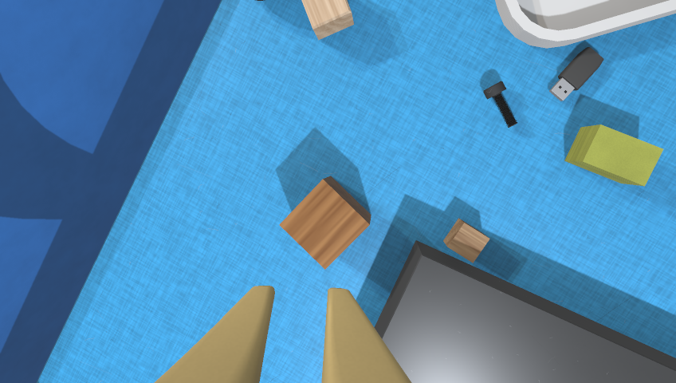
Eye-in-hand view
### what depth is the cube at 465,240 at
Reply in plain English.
Depth: 0.302 m.

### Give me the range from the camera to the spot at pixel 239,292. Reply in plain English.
0.348 m.

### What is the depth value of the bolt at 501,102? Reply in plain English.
The camera is 0.303 m from the bolt at 501,102.

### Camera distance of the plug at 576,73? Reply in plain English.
Roughly 0.297 m.

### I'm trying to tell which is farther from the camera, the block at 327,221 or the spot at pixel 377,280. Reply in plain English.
The spot at pixel 377,280 is further.

